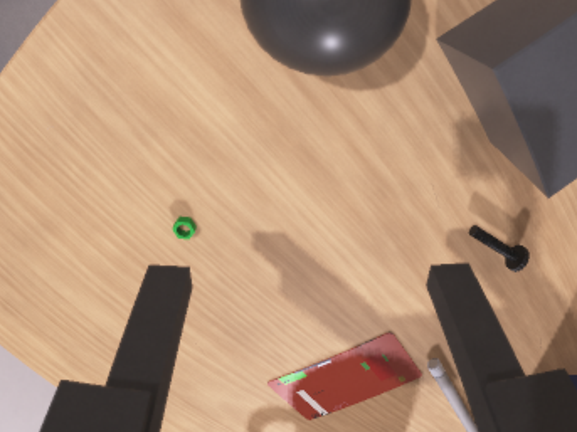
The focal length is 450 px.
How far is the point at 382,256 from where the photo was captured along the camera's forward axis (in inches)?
8.85

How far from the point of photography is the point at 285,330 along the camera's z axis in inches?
9.86

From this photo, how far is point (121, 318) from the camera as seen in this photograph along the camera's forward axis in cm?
24.7

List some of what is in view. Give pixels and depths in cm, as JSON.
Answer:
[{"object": "pen", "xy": [451, 395], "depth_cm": 28.0}, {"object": "block", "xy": [552, 76], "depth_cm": 12.1}, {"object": "bolt", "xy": [512, 254], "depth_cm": 21.6}, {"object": "card", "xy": [347, 377], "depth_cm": 27.4}, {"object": "nut", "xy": [184, 232], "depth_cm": 21.3}]

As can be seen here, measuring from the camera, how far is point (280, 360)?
0.264 metres

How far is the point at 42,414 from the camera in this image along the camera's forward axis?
137.5cm

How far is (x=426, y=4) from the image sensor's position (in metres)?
0.161

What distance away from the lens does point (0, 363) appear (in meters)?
1.346

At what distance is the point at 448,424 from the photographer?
0.315 metres

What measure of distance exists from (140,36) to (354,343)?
20.0 cm

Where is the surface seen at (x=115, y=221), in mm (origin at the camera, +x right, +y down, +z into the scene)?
(-85, 4, 212)

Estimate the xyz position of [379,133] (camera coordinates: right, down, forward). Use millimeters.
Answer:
(39, -35, 190)
